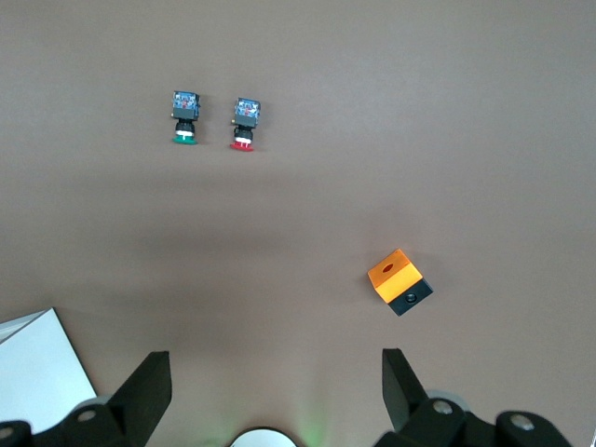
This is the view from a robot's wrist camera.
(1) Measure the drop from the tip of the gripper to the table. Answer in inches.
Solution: 18.4
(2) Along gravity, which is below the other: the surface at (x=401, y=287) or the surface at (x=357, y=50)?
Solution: surface at (x=357, y=50)
